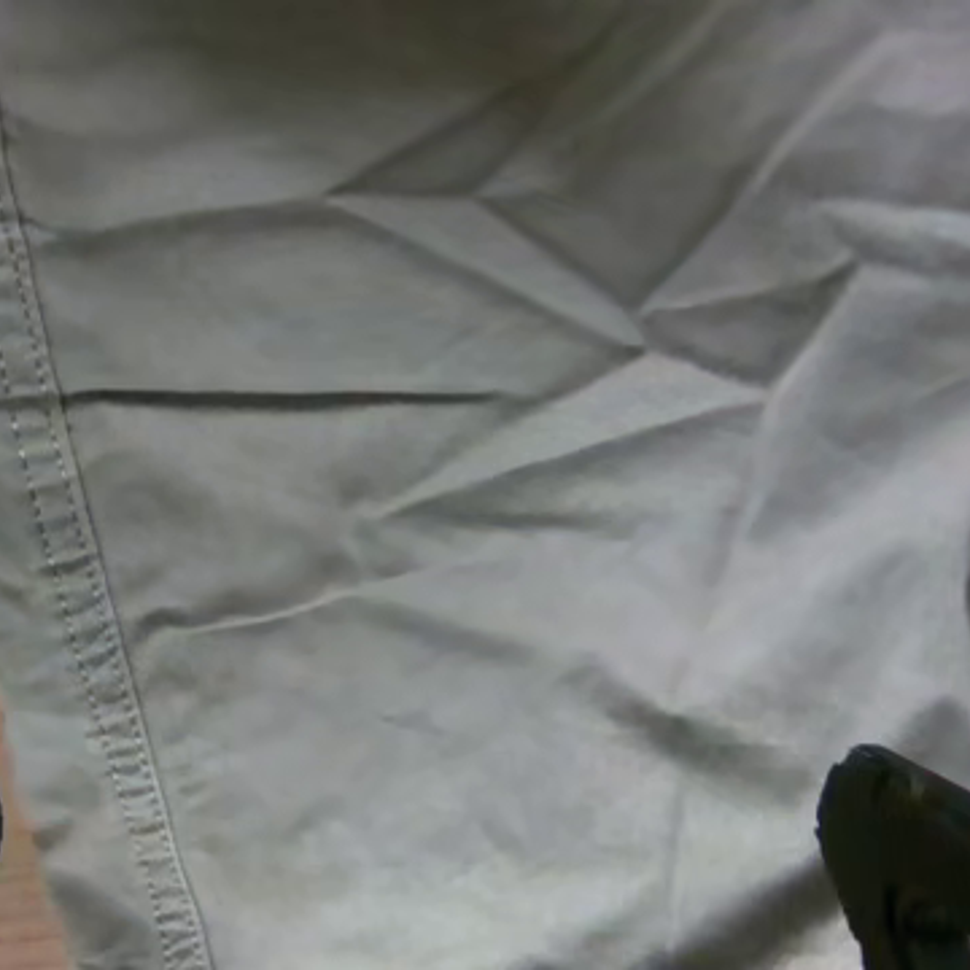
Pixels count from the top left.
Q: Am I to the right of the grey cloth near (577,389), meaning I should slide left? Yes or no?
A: no
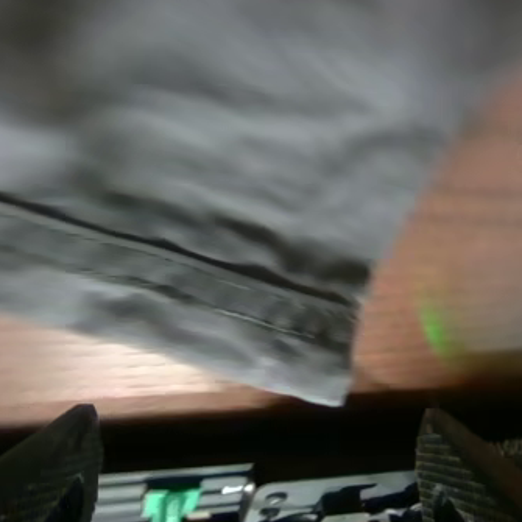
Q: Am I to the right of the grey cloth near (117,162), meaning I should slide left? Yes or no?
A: yes
